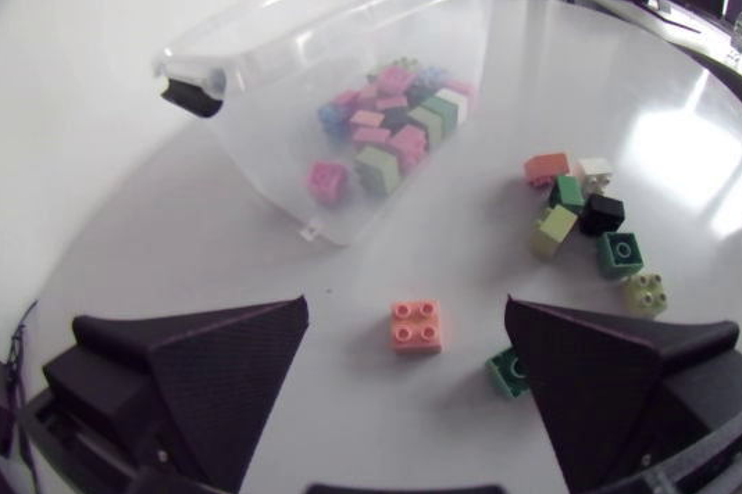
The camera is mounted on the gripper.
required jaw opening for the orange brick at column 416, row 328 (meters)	0.03
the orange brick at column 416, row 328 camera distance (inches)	8
